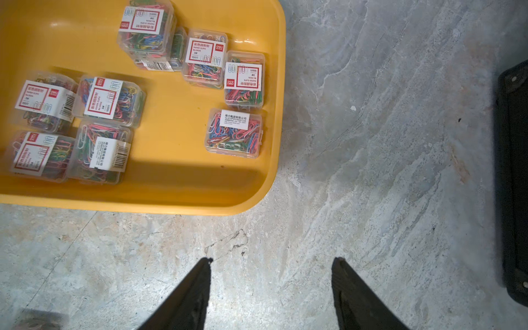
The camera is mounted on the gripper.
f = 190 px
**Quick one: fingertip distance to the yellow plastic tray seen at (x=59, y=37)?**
My estimate: 40.3 cm.

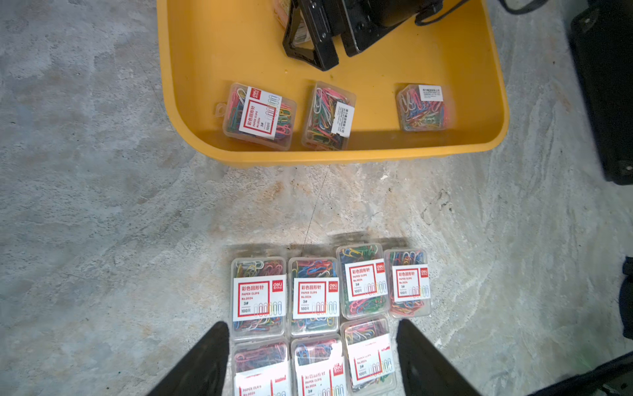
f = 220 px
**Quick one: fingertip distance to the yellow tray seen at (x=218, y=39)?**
My estimate: 29.7 cm.

